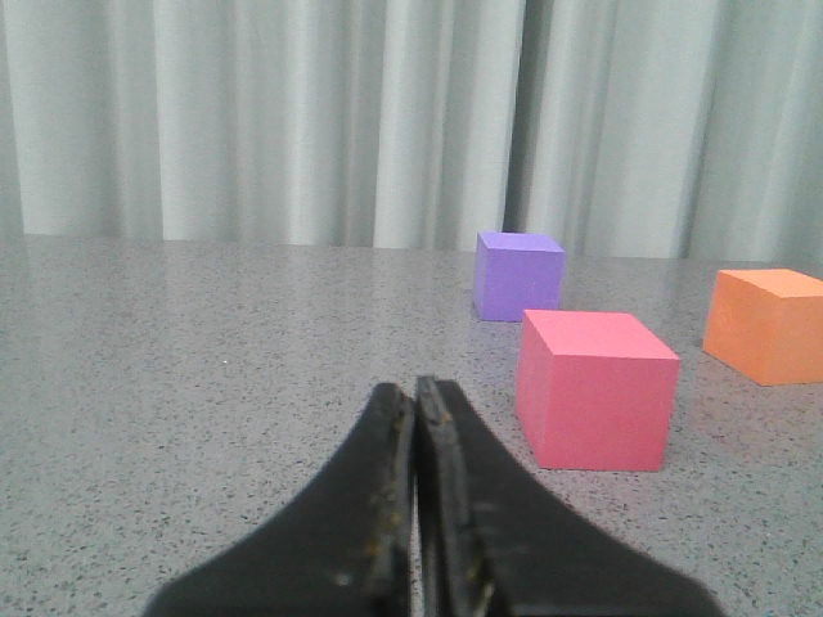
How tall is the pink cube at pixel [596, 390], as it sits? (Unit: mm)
61mm.
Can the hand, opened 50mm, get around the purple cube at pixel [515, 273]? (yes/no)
No.
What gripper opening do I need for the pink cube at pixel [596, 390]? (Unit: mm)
81mm.
